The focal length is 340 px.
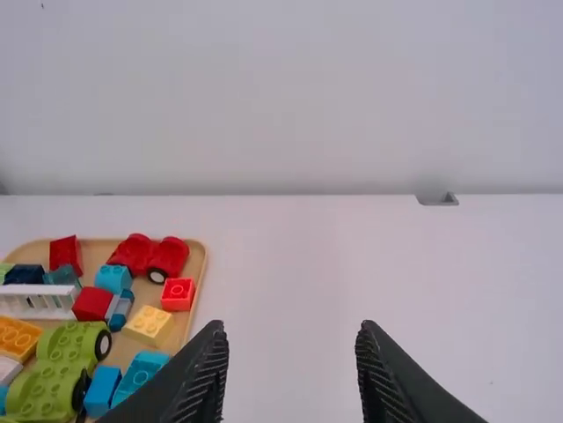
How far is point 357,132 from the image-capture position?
1.781ft

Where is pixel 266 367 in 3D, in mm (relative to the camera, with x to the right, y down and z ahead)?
(-23, 154, 347)

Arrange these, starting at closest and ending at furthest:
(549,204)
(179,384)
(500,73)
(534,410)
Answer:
(179,384) < (534,410) < (500,73) < (549,204)

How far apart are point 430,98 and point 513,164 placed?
20.3cm

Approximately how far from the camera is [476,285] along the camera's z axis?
0.430 metres

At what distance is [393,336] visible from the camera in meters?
0.375

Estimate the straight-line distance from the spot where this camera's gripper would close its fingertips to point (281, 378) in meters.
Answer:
0.275

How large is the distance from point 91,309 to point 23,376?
0.260 ft

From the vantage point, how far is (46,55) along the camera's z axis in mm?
477

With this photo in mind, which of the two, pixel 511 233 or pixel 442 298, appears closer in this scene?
pixel 442 298

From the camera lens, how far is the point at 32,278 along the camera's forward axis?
40.2 cm

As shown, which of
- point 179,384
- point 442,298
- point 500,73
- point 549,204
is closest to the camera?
point 179,384

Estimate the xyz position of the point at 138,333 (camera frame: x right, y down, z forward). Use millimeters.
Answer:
(-157, 123, 355)

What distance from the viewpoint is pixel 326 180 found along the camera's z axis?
59.5 cm

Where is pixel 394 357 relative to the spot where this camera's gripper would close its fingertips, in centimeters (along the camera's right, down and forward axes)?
(2.1, -0.5, -2.4)

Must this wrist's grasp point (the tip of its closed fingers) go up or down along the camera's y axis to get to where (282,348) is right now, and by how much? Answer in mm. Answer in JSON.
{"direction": "down", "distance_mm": 107}

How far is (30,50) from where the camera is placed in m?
0.474

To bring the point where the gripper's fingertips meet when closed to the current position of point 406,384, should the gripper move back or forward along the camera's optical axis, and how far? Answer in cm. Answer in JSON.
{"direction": "back", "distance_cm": 3.4}

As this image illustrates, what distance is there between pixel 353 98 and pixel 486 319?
34.2 cm

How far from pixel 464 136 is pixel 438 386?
0.569 m

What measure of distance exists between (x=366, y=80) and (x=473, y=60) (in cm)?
14.9

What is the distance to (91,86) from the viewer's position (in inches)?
19.71

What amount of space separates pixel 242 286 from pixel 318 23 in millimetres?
356

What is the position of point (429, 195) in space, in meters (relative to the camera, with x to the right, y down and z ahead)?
(0.251, -0.035, 0.612)

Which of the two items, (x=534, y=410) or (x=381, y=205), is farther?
(x=381, y=205)

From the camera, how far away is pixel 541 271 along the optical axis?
44.6cm
